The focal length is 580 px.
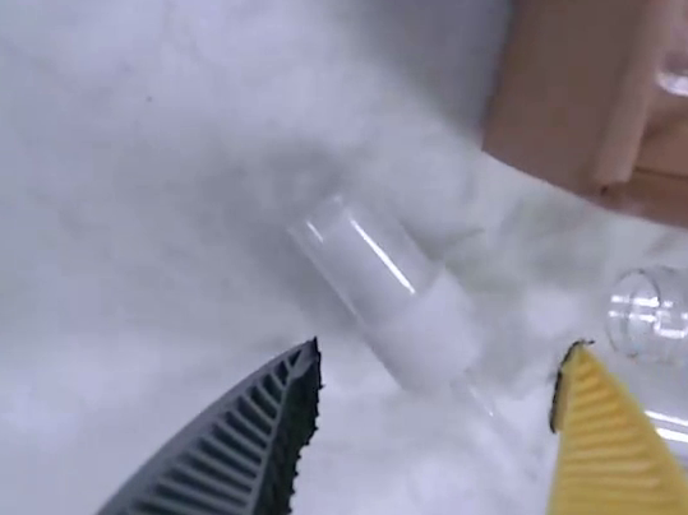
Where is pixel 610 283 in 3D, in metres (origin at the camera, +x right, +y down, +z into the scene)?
(0.063, 0.006, 0.135)

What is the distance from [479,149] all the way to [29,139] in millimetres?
93

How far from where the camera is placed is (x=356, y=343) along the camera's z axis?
13.3cm

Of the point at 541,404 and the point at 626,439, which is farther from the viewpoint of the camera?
the point at 541,404

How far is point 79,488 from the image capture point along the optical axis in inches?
5.39

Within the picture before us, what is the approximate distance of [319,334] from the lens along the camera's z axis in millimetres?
132

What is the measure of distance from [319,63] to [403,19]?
19mm

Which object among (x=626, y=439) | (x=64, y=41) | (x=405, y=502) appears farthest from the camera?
(x=405, y=502)

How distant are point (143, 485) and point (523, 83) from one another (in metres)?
0.094

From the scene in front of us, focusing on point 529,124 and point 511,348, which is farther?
point 511,348

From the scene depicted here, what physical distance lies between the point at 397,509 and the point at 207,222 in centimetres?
8.5

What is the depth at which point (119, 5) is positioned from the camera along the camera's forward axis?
0.116 m

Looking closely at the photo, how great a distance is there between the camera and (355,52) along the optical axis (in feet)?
0.394

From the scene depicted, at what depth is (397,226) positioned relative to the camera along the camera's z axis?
12.8 cm

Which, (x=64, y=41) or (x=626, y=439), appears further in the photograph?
(x=64, y=41)

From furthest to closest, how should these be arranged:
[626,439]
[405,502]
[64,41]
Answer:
[405,502], [64,41], [626,439]

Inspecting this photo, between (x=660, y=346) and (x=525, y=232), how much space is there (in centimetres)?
4.6

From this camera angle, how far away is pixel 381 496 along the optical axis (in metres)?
0.143

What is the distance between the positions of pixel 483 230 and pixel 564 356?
0.036 metres

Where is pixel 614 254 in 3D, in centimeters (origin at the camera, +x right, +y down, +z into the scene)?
(6.3, -0.1, 13.3)

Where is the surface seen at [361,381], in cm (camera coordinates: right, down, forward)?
(0.4, 3.0, 13.6)

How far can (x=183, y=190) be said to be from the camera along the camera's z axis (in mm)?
124

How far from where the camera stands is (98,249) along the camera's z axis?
12.5 cm
